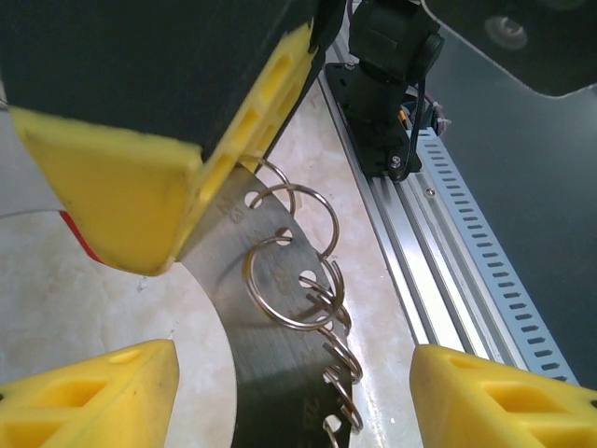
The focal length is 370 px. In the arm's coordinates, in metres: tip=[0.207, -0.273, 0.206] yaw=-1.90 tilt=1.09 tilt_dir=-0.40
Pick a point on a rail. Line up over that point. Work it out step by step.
Rail: at (448, 271)
Going straight down, the gripper lands at: (295, 361)
Offset right in the image ≈ 0.173 m
Offset up in the image ≈ 0.145 m
Image right, in the arm's axes = (cos(yaw), sin(yaw)) = (cos(-1.90), sin(-1.90)) = (-0.323, -0.946)
Image up, in the arm's axes = (-sin(yaw), cos(yaw)) = (0.946, -0.323)
Move = offset right × image right + offset up × image up = 0.173 × (-0.323, -0.946) + 0.145 × (0.946, -0.323) = (0.081, -0.210) m
Goal = tip + move = (0.207, -0.273) + (0.081, -0.210) = (0.288, -0.483) m
Distance to move = √(0.081² + (-0.210)²) = 0.225 m
Lined up before moving (within 0.02 m)? 0.225 ≥ 0.02, so no
